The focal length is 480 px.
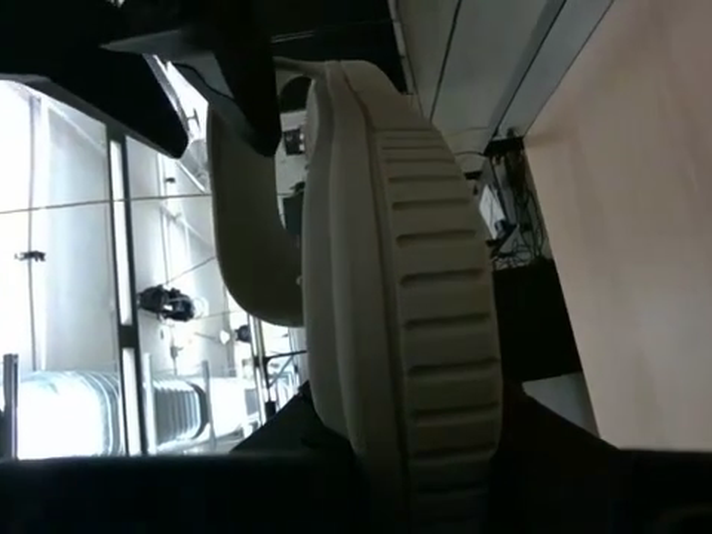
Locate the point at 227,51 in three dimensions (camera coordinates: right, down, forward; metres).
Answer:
(-0.035, -0.058, 0.130)

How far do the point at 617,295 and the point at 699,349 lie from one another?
6.3 centimetres

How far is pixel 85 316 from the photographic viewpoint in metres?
2.931

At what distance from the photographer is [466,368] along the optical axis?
0.199 feet

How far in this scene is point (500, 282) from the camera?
8.414 feet

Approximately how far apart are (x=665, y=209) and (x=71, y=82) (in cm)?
24.5

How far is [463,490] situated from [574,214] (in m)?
0.282

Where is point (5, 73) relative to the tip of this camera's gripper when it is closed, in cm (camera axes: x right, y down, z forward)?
(-11.2, -7.7, 3.0)

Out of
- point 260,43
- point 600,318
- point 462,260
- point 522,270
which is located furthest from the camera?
point 522,270

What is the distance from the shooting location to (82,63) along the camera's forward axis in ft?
0.509

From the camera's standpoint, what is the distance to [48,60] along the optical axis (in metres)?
0.147

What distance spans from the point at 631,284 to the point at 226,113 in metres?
0.224

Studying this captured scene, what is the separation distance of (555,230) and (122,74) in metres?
0.285

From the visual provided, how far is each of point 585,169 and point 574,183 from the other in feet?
0.051

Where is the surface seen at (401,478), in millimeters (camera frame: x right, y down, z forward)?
(6, 27, 60)

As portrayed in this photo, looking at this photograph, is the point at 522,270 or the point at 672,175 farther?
the point at 522,270

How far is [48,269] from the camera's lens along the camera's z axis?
2801 millimetres

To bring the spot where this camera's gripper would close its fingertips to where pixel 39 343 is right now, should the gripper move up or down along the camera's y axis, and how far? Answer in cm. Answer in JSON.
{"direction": "down", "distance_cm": 41.0}

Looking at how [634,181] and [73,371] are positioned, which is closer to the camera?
[634,181]

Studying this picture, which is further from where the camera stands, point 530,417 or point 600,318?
point 600,318

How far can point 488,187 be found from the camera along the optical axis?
3.201m

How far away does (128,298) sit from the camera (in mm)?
2587

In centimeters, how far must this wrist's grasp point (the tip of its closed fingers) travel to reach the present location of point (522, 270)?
261.7

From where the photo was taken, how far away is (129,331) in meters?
2.556

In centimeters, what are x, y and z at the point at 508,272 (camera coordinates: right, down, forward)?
(81.3, 2.8, 258.0)

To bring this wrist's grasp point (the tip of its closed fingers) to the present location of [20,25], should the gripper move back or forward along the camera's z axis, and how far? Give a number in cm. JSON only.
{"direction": "forward", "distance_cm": 3.1}

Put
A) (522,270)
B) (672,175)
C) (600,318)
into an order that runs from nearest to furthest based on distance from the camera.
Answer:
(672,175)
(600,318)
(522,270)
